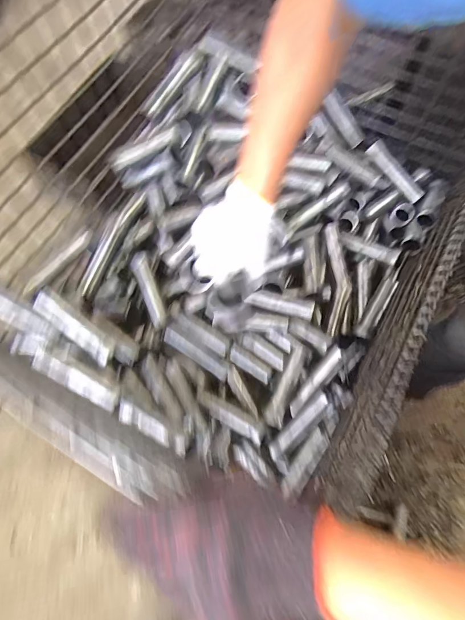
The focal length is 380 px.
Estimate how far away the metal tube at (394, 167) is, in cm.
102.9
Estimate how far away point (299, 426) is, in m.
0.88
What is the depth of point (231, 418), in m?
0.89
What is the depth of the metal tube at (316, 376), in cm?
92.2
